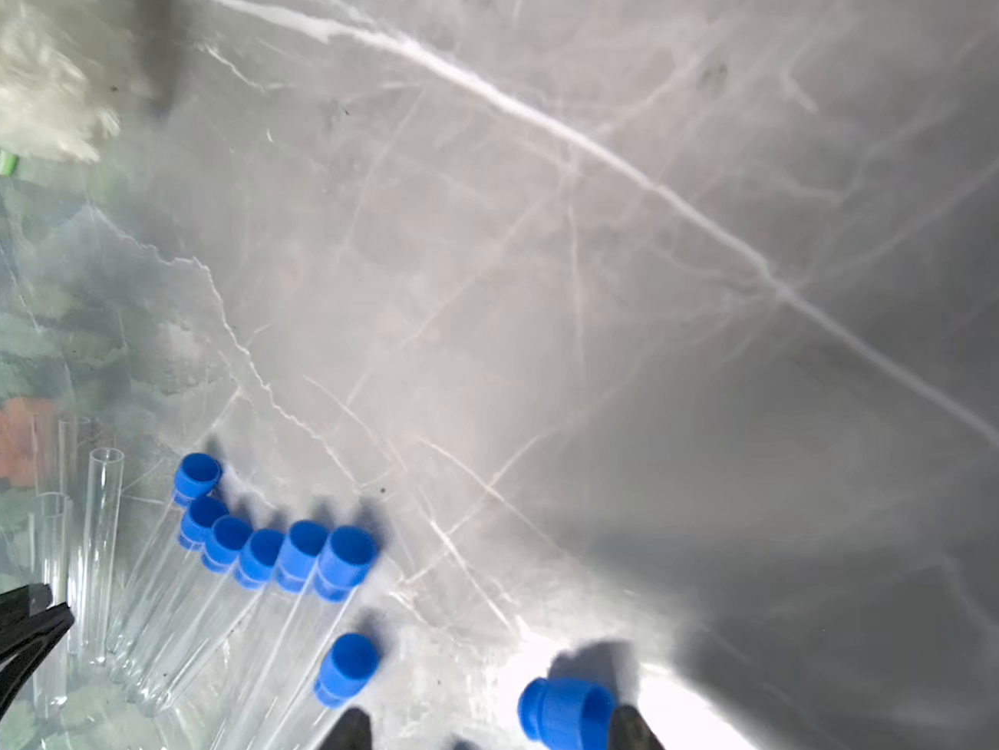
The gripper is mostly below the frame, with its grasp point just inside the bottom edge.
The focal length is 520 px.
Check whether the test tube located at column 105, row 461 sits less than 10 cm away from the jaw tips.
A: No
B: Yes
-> A: No
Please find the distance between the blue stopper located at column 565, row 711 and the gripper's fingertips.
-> 2.3 cm
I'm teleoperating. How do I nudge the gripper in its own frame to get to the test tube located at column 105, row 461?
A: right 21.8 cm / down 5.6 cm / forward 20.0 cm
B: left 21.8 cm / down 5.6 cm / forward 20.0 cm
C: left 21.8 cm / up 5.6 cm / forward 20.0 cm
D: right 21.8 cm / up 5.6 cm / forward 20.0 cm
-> B: left 21.8 cm / down 5.6 cm / forward 20.0 cm
